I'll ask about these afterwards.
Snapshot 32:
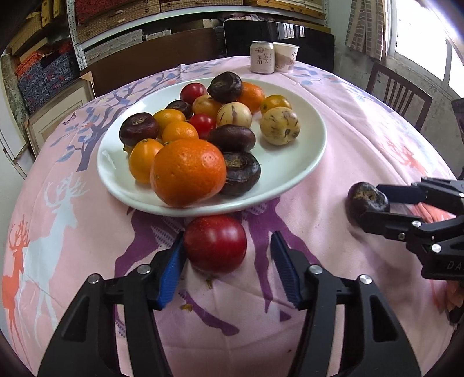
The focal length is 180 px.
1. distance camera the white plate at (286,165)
15.9 cm from the camera.
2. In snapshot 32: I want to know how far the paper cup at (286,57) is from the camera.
I'd estimate 35.4 cm.
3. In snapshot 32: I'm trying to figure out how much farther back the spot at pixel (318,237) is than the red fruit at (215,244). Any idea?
Roughly 3.0 cm.
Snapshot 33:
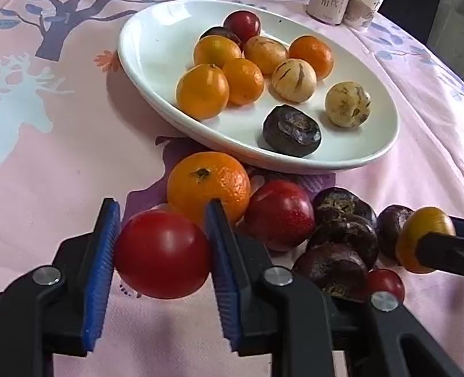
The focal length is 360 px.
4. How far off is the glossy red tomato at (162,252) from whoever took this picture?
Its depth is about 10.4 cm.
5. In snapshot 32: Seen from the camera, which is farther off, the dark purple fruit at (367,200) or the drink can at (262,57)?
The drink can sits farther back.
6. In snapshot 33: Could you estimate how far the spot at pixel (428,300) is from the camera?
About 20.5 cm.
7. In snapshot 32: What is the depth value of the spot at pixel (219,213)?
Depth: 10.4 cm.
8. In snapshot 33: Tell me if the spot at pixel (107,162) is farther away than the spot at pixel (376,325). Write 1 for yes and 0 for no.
1
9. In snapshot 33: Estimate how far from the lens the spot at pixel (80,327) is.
It's roughly 6.8 cm from the lens.
